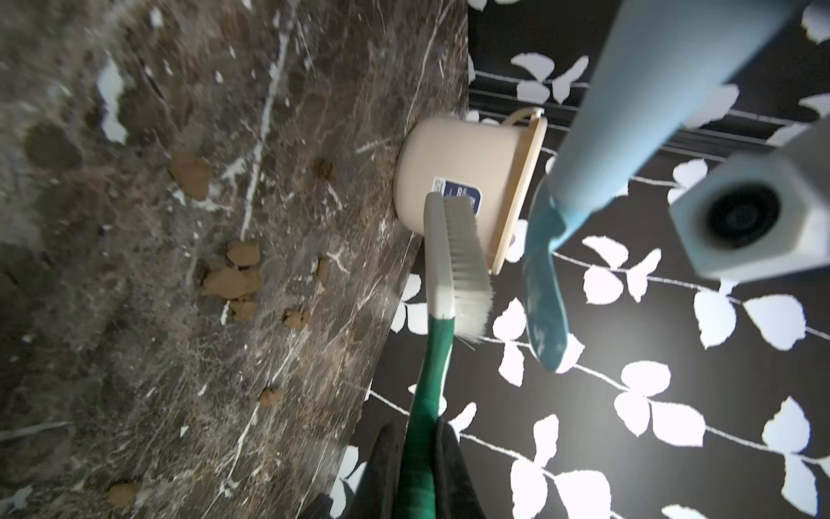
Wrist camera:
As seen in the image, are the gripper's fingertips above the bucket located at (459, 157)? No.
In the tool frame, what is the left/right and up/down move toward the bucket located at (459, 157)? Right by 6.0 centimeters, up by 3.8 centimeters.
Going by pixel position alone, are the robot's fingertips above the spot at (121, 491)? Yes.
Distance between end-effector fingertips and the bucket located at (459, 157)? Approximately 34.0 centimeters.
